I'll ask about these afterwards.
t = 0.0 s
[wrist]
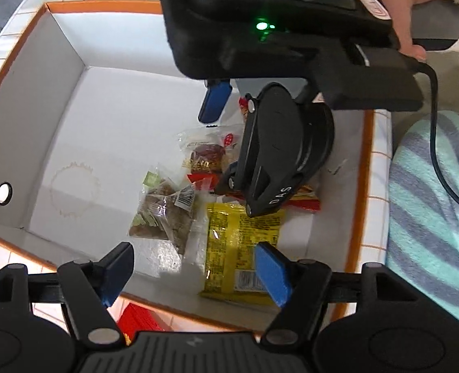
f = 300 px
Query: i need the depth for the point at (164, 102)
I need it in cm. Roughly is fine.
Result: 29 cm
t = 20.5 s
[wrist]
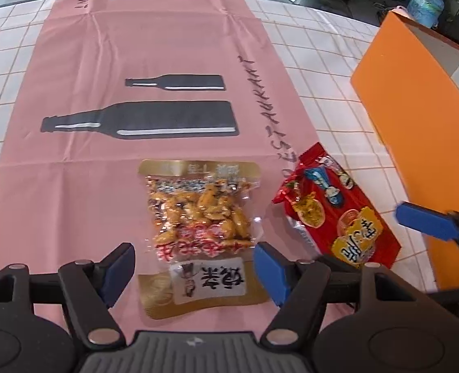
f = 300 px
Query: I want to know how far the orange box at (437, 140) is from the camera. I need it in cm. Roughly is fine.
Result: 25 cm
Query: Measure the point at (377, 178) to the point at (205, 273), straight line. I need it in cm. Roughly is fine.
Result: 21 cm
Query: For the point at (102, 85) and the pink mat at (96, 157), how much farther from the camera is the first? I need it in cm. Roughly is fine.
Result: 4 cm
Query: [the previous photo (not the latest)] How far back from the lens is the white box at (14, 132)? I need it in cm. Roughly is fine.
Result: 23 cm
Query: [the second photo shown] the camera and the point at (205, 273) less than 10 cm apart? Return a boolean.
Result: false
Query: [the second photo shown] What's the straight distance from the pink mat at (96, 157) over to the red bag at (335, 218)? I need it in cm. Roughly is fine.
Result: 19 cm
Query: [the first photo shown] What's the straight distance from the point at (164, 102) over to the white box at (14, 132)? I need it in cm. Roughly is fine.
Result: 15 cm
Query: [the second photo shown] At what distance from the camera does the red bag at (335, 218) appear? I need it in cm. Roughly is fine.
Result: 22 cm
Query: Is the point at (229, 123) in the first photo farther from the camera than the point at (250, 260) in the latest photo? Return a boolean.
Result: true
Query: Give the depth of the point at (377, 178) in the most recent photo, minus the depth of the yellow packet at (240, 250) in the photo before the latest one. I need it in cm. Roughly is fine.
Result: 5 cm
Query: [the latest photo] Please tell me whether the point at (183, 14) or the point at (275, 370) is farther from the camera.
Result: the point at (183, 14)
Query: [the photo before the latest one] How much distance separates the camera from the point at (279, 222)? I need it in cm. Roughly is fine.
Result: 26 cm
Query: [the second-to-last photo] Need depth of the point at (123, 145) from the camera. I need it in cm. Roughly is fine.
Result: 28 cm
